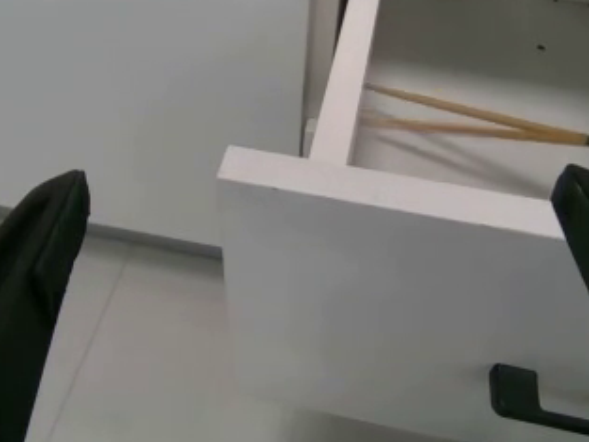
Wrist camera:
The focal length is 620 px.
the spot at pixel (377, 409) distance to camera (centimetres): 36.3
the spot at pixel (19, 266) distance to camera (centimetres): 9.5
the spot at pixel (198, 309) camera distance (centimetres): 69.2
